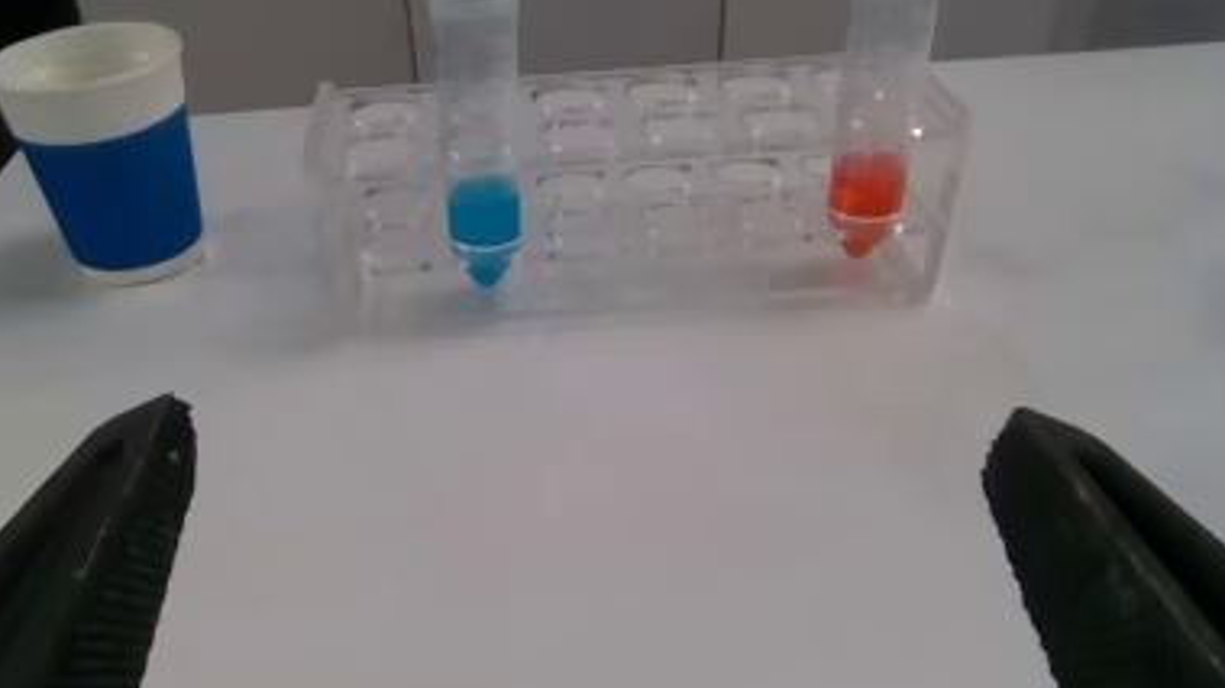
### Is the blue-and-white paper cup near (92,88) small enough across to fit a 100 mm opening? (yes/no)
yes

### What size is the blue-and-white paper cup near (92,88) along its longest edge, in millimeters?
107 mm, roughly.

